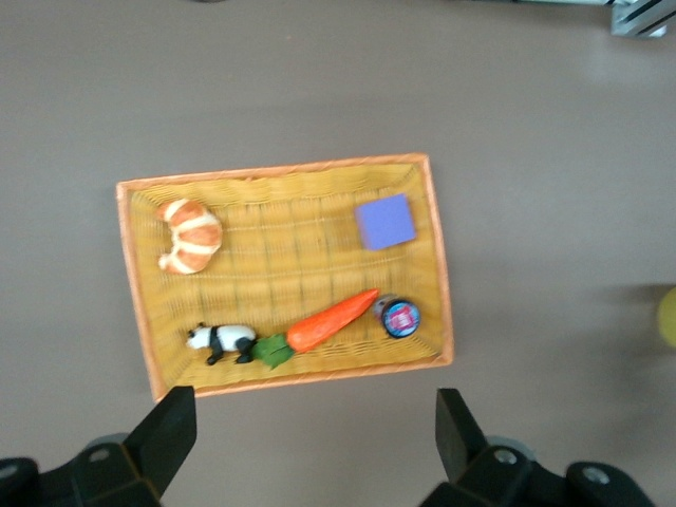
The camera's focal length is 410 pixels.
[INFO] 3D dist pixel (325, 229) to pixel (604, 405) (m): 0.514
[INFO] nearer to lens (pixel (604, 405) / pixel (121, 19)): pixel (121, 19)
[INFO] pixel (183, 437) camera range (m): 0.140
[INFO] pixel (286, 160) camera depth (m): 0.573
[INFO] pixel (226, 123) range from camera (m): 0.563
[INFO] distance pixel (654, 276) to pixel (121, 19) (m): 0.859
